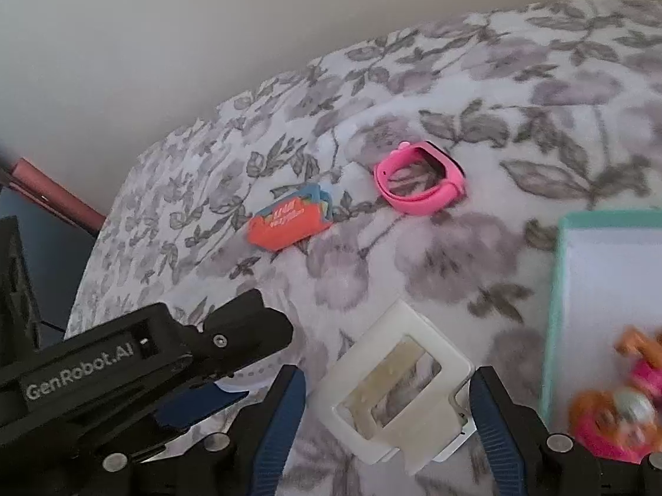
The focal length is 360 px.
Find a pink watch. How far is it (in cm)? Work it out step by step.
Position in the image: (430, 200)
Opposite edges: (391, 205), (448, 154)
Size in the image = sqrt((448 - 391)^2 + (205 - 154)^2) = 76 px
Actual size ≈ 4.9 cm
Distance from the camera = focal length * actual size / size in the image = 360 * 4.9 / 76 = 23.2 cm
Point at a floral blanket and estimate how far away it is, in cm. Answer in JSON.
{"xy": [578, 105], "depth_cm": 20.1}
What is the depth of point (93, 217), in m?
1.135
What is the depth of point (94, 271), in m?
0.547
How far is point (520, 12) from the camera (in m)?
0.271
